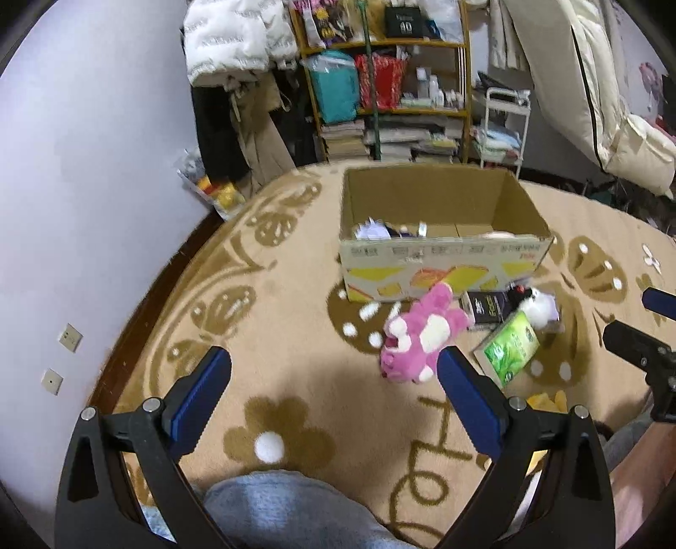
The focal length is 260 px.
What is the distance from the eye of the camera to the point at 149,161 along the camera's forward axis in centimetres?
83.1

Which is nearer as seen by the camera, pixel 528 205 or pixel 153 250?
pixel 528 205

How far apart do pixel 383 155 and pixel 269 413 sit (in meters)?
1.147

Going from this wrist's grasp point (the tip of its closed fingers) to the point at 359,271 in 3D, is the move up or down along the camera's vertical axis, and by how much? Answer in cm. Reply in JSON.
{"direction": "up", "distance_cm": 3.9}

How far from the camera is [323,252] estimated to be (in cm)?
39.9

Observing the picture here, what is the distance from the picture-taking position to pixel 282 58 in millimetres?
726

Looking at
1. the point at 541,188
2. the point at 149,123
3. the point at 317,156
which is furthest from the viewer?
the point at 317,156

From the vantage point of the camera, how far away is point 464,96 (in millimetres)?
824

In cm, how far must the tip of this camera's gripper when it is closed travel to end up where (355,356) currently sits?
16.4

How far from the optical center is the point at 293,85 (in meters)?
1.005

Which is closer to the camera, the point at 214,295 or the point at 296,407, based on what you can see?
the point at 296,407

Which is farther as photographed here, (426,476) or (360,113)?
(360,113)

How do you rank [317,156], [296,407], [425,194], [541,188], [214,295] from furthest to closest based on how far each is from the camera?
[317,156] > [541,188] > [214,295] > [425,194] > [296,407]

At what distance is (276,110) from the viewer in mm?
998

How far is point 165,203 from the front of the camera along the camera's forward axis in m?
0.971

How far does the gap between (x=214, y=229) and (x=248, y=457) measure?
1.275 m

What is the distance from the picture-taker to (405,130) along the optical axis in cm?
101.8

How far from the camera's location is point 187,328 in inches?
13.72

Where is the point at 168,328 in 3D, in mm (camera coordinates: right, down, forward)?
(-271, 87, 359)

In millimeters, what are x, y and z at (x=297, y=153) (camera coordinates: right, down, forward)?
(-176, -579, 1139)

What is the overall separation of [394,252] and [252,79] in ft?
3.350

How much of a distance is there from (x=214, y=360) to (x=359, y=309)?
241 mm

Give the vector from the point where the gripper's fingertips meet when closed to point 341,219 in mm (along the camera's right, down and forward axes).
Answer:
(8, -91, 128)

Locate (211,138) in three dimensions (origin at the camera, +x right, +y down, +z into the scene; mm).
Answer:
(-499, -557, 866)

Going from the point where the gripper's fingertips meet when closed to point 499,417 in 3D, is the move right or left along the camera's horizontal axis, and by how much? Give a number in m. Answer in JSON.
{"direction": "right", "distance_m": 0.050}

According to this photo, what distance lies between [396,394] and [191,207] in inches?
49.05

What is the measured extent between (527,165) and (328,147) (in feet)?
3.821
